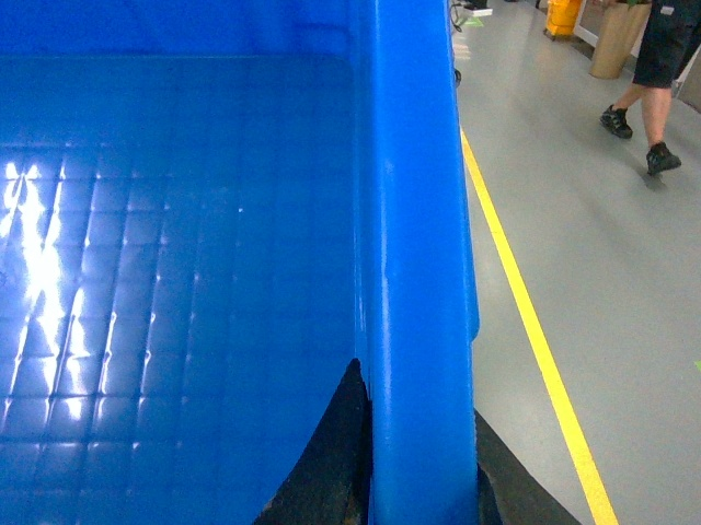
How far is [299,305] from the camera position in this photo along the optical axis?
229 millimetres

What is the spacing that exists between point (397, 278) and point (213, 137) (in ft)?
0.725

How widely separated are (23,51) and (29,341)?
18.3 centimetres

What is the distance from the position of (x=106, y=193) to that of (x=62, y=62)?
9.9 cm

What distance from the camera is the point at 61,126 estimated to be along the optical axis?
0.858 ft

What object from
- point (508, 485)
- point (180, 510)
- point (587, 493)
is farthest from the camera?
point (587, 493)

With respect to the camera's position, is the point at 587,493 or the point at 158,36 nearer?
the point at 158,36

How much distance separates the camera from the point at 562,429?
1145 millimetres

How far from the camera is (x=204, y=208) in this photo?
9.67 inches

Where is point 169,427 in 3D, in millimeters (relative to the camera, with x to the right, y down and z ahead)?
(-93, 77, 213)

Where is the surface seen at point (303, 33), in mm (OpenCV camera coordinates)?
(-33, -139, 254)

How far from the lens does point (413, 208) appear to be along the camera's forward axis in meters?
0.077

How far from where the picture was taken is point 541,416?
3.837ft

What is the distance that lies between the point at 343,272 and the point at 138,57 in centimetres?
19.2

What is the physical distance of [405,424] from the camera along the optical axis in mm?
68

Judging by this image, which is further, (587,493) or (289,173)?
(587,493)

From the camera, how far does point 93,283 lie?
0.236m
